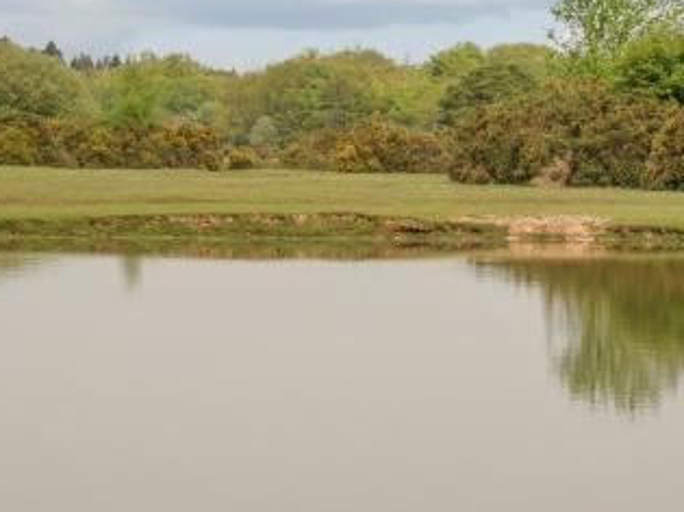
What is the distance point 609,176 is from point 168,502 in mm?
45771

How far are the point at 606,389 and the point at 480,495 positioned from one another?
5.01m

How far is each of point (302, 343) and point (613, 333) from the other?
4210 millimetres

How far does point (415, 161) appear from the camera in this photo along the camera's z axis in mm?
71083

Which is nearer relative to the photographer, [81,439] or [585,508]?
[585,508]

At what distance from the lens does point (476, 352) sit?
20111 millimetres

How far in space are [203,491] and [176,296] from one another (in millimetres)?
13067

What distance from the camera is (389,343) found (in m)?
20.7

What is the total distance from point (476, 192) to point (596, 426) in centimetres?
3714

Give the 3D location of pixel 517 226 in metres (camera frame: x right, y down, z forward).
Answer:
(4.27, -0.71, 41.15)

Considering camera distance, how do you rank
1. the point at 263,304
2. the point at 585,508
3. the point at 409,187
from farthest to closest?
the point at 409,187
the point at 263,304
the point at 585,508

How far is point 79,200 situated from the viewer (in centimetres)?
4609

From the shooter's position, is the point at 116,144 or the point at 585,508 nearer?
the point at 585,508

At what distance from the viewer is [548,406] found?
16.5 meters

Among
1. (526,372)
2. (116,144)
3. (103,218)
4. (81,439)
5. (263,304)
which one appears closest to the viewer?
(81,439)

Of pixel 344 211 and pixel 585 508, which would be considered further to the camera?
pixel 344 211

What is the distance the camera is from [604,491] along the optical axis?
42.7ft

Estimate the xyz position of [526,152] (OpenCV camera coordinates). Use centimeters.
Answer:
(628, -350, 5760)

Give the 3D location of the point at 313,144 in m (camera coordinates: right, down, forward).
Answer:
(-1.28, -5.09, 77.46)

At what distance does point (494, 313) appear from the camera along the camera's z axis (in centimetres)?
2406

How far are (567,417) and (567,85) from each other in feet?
148

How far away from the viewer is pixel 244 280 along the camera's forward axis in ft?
94.1

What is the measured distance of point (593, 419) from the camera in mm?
15891
